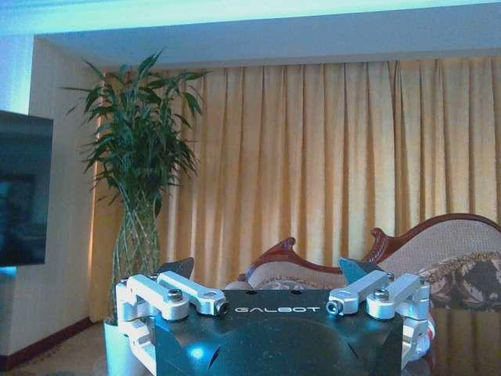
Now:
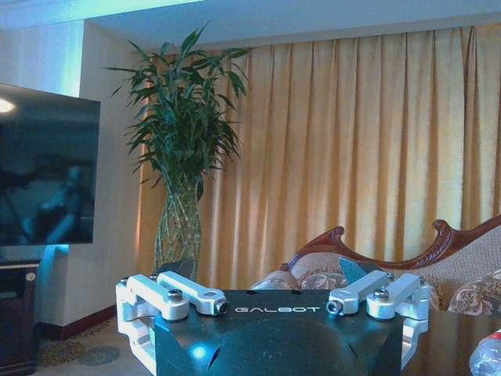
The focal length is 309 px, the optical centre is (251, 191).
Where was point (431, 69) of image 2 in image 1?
[366, 95]
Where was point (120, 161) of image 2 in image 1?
[72, 178]
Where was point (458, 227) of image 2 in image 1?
[392, 233]
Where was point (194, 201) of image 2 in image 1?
[152, 218]
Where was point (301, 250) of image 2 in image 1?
[257, 260]
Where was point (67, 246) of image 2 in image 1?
[14, 268]
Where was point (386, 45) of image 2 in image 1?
[327, 73]
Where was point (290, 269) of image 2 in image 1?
[247, 279]
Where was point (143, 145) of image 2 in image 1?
[99, 163]
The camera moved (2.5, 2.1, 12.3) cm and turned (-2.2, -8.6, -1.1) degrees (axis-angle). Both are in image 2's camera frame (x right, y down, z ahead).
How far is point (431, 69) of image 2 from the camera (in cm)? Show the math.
Match in image 1: (366, 95)
Lens distortion: small
Without the rotation = (366, 95) rotated by (2.2, 8.6, 1.1) degrees = (427, 77)
Disparity in y = 77 - 69 = 8 px, too small to triangulate
Depth ~ 227.1 cm
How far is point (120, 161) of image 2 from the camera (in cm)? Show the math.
Match in image 1: (72, 178)
Lens distortion: small
Without the rotation = (72, 178) rotated by (2.2, 8.6, 1.1) degrees = (129, 165)
Disparity in x = 129 - 120 = 9 px, too small to triangulate
Depth ~ 262.4 cm
